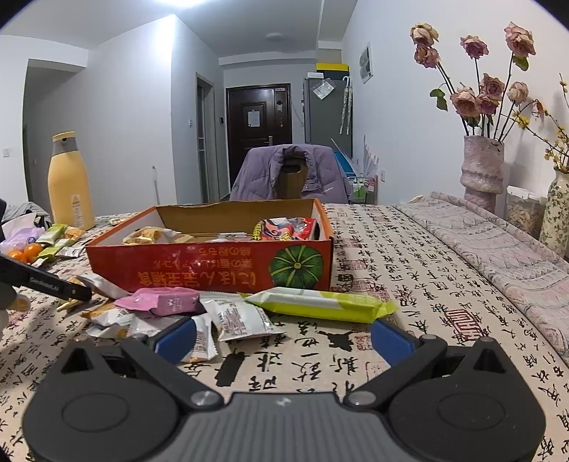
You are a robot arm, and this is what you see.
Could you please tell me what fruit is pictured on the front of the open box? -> A watermelon
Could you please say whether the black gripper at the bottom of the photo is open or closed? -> The gripper is open, with its two jaws spread apart.
depth from camera for the long green bar seen at x=320, y=304
In meters, please. -> 0.239
Which has the larger distance to the camera, the pink packet seen at x=162, y=301 or the tall yellow bottle seen at x=69, y=180? -> tall yellow bottle
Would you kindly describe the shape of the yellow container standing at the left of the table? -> Tall and roughly cylindrical
